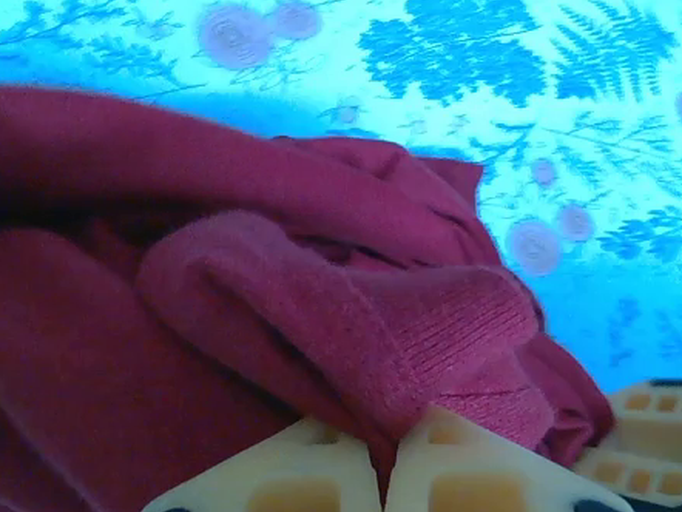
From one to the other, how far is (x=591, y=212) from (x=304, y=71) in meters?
0.210

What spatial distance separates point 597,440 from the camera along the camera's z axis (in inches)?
9.52

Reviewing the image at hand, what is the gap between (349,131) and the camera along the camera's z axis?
0.349 m

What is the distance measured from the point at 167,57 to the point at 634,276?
321mm

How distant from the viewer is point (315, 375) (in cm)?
8.9

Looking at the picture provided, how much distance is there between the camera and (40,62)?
0.988 ft

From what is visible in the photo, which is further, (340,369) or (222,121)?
(222,121)

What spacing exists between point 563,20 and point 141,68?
1.023ft

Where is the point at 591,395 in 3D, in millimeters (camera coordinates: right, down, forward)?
(101, 56, 241)

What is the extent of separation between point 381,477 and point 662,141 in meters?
0.449

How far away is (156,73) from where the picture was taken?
32.0 centimetres

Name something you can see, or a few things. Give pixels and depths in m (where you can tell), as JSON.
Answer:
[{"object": "printed tabletop", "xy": [489, 31], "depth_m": 0.410}, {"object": "t-shirt", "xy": [104, 309]}]

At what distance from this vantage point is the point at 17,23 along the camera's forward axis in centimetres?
30.3

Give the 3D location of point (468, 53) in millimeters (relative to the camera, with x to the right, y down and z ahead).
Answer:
(87, -138, 398)

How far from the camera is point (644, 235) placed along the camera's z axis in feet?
1.323

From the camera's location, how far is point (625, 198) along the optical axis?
0.407m

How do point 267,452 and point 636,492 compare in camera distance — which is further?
point 636,492

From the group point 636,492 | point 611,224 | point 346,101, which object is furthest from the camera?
point 611,224
